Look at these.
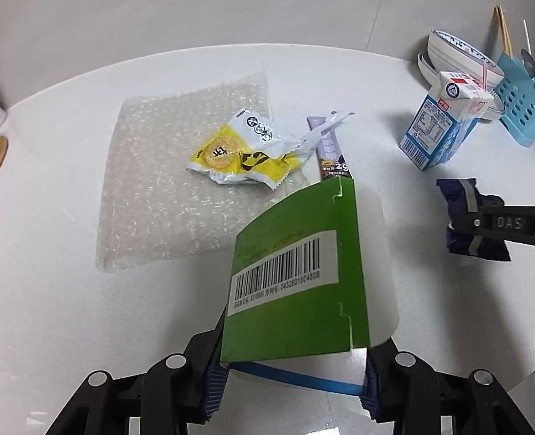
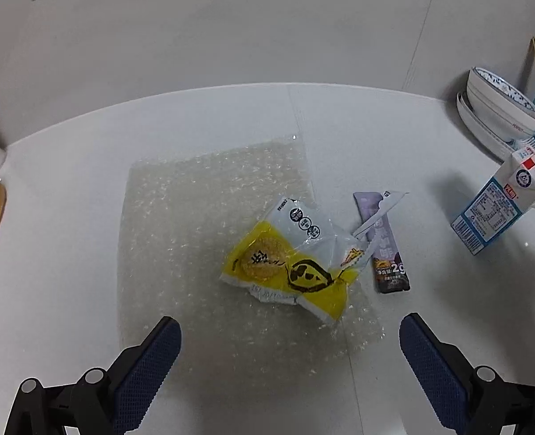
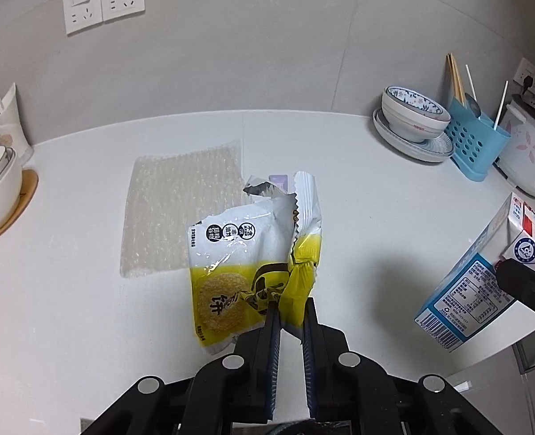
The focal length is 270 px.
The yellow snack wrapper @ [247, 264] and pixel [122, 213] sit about 11 inches from each other.
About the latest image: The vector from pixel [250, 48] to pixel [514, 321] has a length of 25 inches.
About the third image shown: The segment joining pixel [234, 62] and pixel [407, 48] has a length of 14 inches.
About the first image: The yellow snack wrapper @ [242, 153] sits 9 inches from the camera.
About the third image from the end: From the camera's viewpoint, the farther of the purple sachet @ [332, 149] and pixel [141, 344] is the purple sachet @ [332, 149].
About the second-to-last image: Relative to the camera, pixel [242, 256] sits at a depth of 7 inches.
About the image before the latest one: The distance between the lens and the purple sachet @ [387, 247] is 8 inches.
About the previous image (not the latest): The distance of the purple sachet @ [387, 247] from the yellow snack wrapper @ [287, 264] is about 3 inches.
